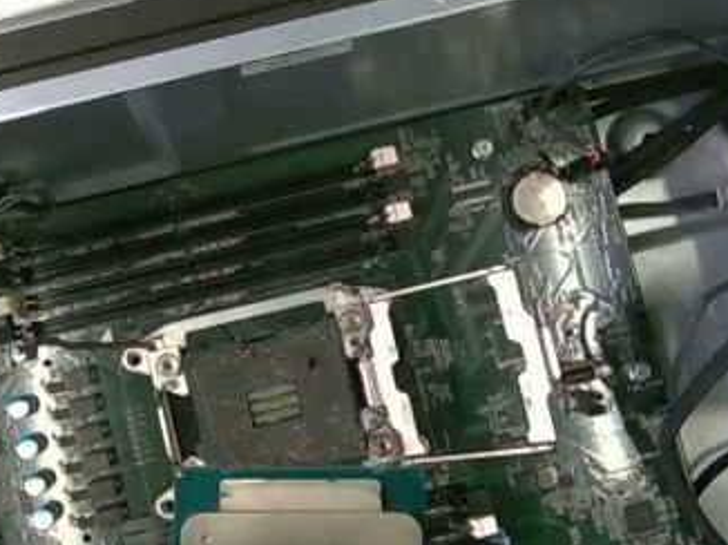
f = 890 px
> please estimate depth for the cpu cover near <479, 362>
33.8 cm
> What depth would a depth sensor at the camera report for the surface at <182, 16>?
18.4 cm
> The surface at <445, 68>: more than 50 cm from the lens or not? (Y/N)
N
> Note to self: check how much farther the surface at <675, 427> is from the camera than the surface at <496, 21>.
10.6 cm
